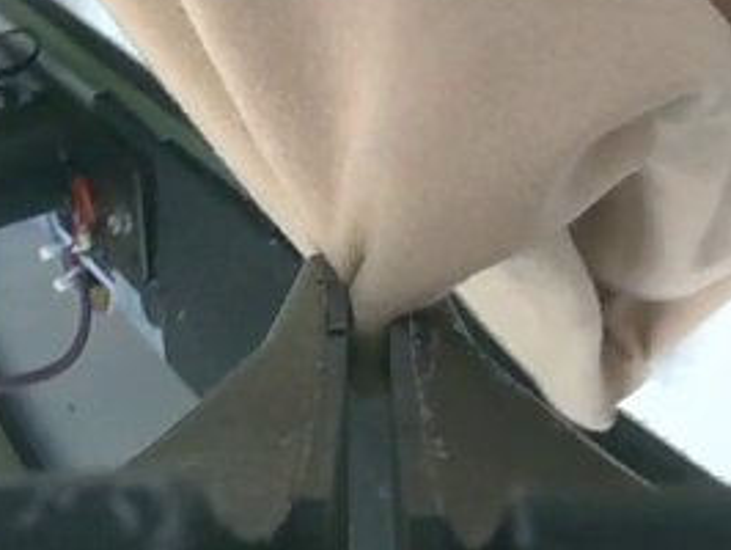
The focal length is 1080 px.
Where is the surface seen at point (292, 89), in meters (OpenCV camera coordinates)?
(-0.011, -0.028, 0.156)

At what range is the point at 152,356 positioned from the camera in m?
0.59

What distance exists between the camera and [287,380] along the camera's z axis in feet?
0.33

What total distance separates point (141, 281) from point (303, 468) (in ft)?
1.56

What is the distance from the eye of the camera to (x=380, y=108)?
0.14 m

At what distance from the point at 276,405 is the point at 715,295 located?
0.599 feet

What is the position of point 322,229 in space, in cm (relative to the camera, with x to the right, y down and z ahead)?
(-0.6, -0.7, 14.5)

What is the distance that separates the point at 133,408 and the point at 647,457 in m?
0.40

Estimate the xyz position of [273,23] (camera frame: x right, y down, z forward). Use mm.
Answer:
(-14, -38, 159)

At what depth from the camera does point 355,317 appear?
0.13m

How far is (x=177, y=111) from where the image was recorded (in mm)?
477

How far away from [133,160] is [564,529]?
48.5 centimetres

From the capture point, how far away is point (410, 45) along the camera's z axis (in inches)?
5.80

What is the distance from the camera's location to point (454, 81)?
0.470 feet

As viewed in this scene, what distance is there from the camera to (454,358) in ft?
0.34

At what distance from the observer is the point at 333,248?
141mm
